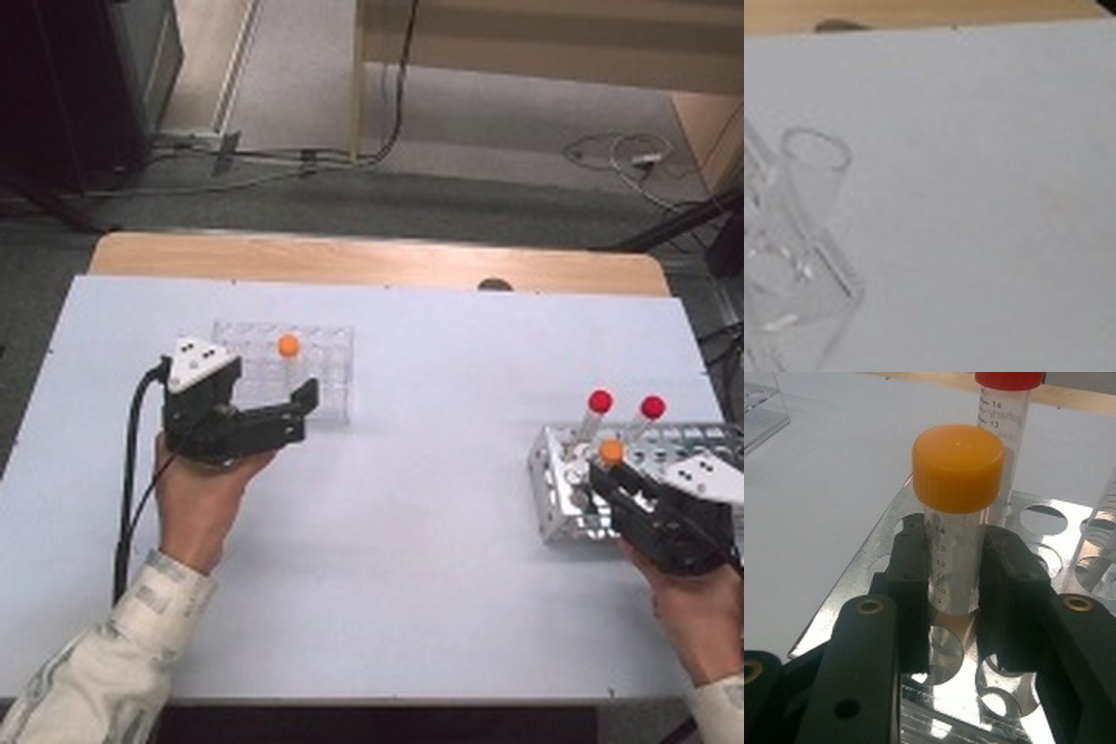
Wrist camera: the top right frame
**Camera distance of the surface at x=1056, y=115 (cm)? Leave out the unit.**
46.6

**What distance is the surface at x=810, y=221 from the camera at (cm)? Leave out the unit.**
19.3

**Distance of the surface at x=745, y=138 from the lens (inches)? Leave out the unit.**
8.7

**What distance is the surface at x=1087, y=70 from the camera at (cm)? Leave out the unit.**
52.4

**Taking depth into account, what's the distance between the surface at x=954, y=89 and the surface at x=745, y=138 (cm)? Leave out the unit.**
23.6

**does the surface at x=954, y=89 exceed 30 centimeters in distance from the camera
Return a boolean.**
True

